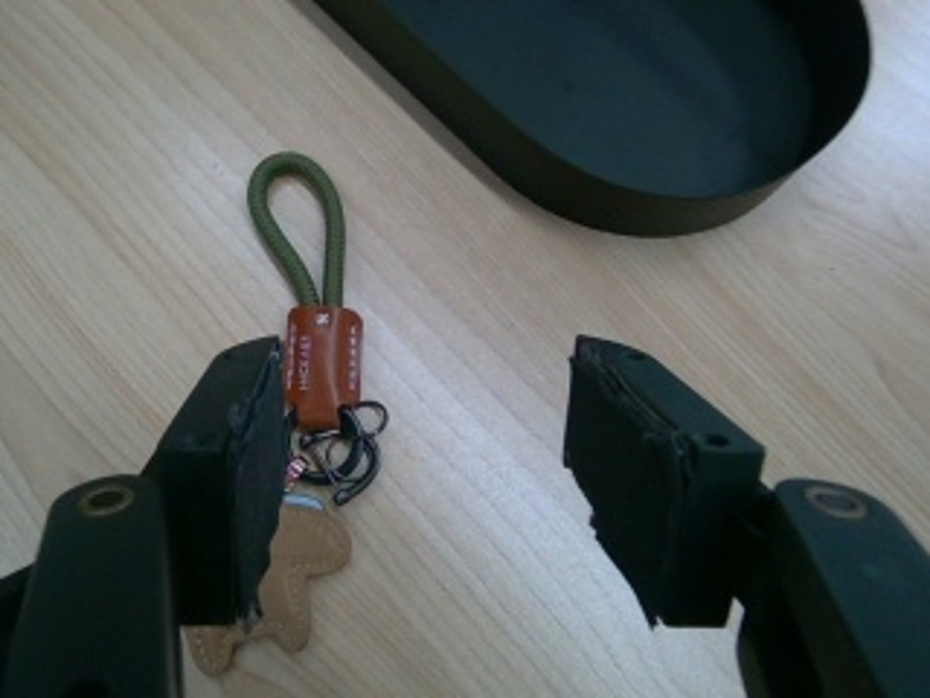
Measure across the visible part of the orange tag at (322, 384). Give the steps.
Physical size ~ 4.0 cm
Opposite edges: (320, 429), (326, 307)
Apparent size = sqrt((326 - 320)**2 + (429 - 307)**2) = 122 px
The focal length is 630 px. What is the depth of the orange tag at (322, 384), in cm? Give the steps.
Distance = focal length * physical size / apparent size = 630 * 4.0 / 122 = 20.7 cm
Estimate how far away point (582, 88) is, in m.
0.253
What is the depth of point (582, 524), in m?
0.205
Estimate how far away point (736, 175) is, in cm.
24.3
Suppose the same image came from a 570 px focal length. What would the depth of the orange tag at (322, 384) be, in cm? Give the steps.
Distance = focal length * physical size / apparent size = 570 * 4.0 / 122 = 18.7 cm
